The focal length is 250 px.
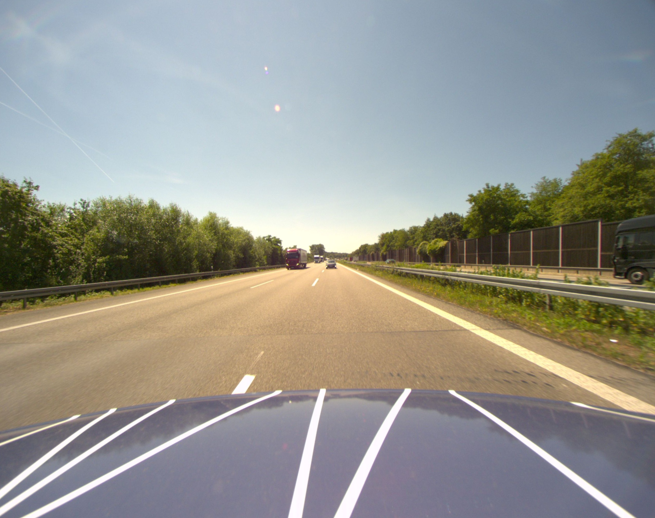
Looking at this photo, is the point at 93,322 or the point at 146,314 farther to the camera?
the point at 146,314

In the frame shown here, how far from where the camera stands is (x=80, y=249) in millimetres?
14802

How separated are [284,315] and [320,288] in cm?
699

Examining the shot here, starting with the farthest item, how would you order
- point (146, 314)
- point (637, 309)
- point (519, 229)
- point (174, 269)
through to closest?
point (519, 229) → point (174, 269) → point (146, 314) → point (637, 309)

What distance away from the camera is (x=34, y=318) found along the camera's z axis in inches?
339

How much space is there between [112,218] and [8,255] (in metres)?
7.92

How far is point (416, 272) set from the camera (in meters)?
15.4

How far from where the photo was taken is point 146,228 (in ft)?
65.7

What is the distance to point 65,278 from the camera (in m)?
14.3

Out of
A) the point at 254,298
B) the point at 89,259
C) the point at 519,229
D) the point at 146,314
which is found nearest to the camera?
the point at 146,314

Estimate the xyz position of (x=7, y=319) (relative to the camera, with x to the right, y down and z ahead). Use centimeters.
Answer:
(-1143, 215, 867)

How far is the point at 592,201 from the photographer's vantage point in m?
26.8

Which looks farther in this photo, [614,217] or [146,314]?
[614,217]

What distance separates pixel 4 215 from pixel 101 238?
4850 millimetres

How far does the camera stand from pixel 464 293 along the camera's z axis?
32.4ft

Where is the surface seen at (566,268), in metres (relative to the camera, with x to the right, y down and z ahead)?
(23.57, 0.97, 25.24)

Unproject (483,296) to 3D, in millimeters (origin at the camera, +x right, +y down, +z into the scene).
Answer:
(5715, 1401, 9305)

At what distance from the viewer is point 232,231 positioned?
38.1 metres

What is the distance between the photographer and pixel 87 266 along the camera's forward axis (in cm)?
1617

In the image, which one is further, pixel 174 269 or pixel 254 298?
pixel 174 269

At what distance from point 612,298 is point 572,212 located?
3760cm

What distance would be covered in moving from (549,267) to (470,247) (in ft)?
56.6

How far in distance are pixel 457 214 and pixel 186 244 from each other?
203 ft
